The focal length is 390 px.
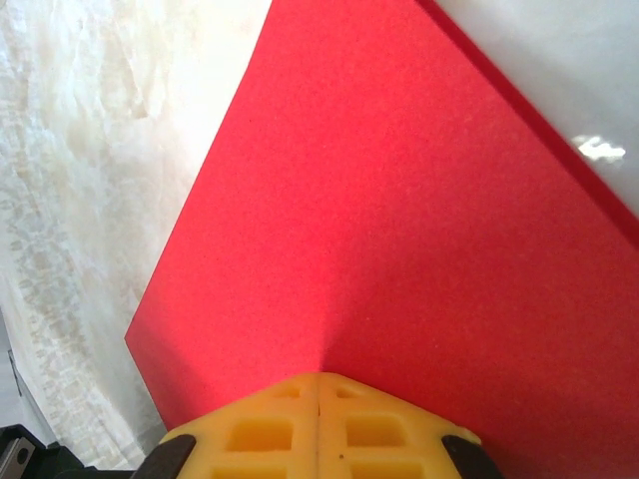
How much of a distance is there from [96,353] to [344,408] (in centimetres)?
21.0

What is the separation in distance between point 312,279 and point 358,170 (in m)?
0.028

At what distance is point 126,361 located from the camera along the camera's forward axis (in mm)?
194

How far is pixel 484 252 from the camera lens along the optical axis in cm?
6.0

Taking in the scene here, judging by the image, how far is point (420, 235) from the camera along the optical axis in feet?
0.220

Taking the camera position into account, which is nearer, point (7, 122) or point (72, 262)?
point (72, 262)

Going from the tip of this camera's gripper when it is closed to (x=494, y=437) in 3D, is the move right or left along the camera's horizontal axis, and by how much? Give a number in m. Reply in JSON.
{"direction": "right", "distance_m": 0.029}

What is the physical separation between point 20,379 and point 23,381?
1.9cm

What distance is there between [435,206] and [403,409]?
38 millimetres

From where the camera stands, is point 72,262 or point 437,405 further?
point 72,262

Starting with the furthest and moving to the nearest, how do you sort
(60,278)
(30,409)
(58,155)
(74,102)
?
1. (30,409)
2. (60,278)
3. (58,155)
4. (74,102)

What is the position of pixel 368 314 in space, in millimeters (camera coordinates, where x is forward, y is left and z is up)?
(79, -10, -14)

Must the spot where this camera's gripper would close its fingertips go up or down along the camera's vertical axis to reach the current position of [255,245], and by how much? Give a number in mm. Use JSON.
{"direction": "up", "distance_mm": 35}

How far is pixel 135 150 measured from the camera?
13.4 centimetres

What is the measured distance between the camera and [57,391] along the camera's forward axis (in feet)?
1.139

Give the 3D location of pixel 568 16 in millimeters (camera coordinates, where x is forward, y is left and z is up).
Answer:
(47, -30, 28)

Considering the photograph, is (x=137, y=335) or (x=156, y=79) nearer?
(x=156, y=79)

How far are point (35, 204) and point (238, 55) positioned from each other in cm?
22.8

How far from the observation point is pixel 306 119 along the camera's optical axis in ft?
0.258

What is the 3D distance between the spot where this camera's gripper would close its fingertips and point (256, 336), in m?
0.025

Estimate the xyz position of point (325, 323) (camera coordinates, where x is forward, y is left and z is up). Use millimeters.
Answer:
(88, -1, -18)

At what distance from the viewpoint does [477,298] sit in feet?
0.206

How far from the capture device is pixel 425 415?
0.069m

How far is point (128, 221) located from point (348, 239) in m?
0.109

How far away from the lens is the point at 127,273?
0.542 ft

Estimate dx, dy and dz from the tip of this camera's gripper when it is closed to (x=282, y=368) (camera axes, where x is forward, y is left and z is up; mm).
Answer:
(10, 11, 2)

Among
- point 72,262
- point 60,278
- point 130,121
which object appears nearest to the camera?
point 130,121
